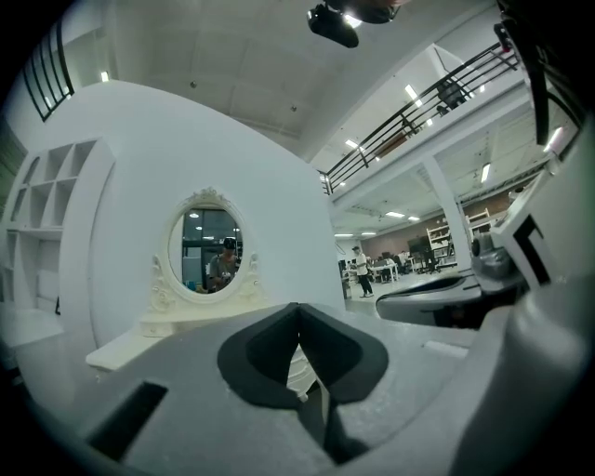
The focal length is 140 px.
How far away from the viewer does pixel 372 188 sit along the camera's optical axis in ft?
8.965

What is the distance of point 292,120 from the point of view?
12.761 feet

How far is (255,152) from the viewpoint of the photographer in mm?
1126

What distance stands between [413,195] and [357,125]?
283.8 cm

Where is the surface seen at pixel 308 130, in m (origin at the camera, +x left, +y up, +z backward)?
(-0.385, 3.647, -4.170)

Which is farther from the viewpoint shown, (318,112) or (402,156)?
(318,112)

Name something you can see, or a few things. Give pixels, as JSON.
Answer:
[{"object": "table", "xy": [139, 339]}]

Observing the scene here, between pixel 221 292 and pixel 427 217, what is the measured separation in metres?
7.909

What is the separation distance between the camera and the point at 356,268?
15.253ft

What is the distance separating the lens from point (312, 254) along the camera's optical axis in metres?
1.143

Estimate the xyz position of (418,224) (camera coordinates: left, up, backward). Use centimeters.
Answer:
(-573.9, 55.2, -540.0)

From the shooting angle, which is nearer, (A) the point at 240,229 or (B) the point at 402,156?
(A) the point at 240,229

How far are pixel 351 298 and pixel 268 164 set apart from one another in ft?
13.546

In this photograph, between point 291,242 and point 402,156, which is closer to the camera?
point 291,242

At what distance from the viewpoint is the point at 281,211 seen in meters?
1.102

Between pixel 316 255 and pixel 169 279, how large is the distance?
3.401 feet

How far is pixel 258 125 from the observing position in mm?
3880

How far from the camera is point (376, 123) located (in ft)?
11.301
